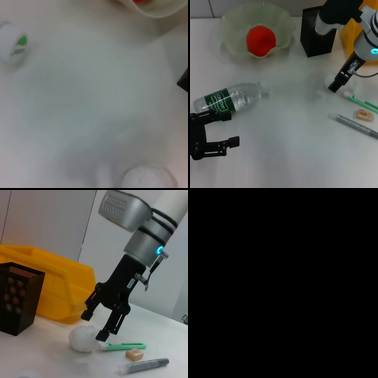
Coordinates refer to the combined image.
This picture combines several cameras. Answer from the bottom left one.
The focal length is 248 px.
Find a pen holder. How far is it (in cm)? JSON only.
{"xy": [12, 298], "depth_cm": 42.5}
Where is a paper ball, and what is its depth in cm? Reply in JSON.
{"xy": [83, 338], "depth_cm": 43.4}
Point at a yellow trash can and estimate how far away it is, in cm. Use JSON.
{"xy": [47, 288], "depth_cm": 53.3}
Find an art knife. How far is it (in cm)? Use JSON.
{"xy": [123, 346], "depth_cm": 50.8}
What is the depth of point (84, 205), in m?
0.849
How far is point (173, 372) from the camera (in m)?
0.483
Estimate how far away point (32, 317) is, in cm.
48.8
